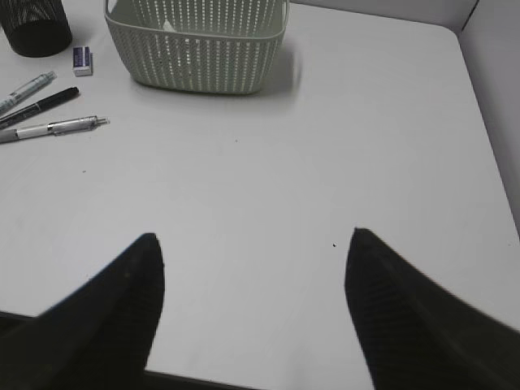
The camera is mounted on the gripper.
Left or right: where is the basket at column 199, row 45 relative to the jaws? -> left
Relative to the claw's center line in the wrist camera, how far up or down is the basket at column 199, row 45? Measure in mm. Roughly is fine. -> 28 up
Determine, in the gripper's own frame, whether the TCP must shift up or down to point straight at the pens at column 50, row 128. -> down
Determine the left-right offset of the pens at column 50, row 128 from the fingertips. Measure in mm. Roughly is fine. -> 217 left
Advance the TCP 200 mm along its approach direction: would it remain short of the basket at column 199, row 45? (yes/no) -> Yes.
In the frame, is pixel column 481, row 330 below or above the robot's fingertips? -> Below.
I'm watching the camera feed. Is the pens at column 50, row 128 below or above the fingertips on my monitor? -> Above.
